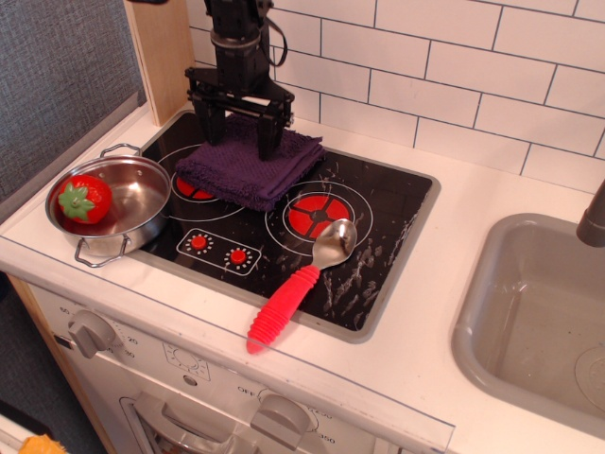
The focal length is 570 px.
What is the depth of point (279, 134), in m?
0.528
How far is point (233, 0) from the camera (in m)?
0.434
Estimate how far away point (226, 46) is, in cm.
45.3
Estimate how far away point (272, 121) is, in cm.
49.1
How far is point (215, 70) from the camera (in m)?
0.511
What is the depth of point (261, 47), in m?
0.485
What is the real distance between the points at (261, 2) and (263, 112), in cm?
9.1
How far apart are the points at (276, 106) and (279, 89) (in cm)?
1.5
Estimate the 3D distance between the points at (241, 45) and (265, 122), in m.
0.069
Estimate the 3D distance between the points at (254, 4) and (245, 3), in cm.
0.7
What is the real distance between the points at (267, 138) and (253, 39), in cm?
8.6
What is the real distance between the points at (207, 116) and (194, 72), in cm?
4.0
